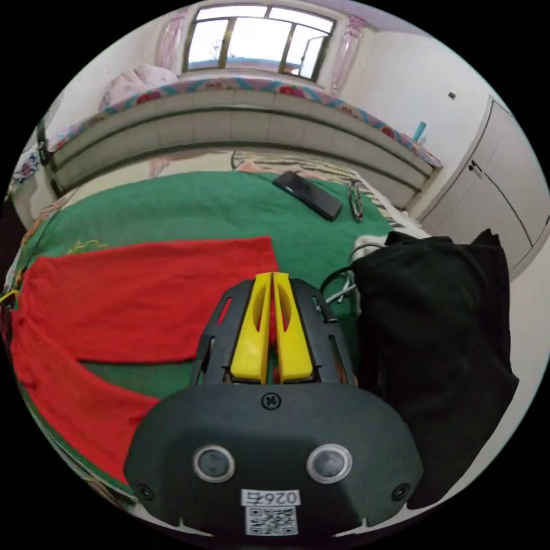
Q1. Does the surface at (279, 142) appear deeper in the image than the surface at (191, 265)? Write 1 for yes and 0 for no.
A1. 1

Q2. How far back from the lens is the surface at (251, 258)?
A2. 27.8 centimetres

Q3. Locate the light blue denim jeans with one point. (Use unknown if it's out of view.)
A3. unknown

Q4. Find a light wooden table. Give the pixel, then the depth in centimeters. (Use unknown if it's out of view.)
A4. unknown

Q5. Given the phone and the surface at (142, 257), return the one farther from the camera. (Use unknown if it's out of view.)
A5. the phone

